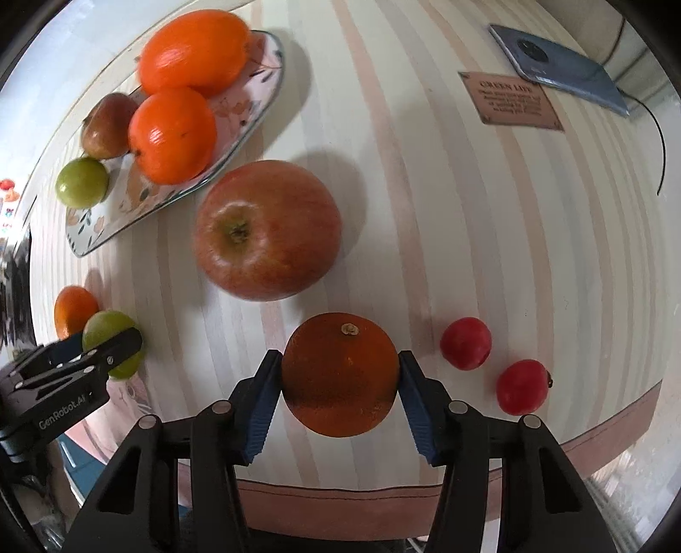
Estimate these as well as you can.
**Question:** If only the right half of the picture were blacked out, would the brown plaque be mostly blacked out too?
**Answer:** Yes

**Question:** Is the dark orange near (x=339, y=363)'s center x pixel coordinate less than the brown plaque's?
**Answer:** Yes

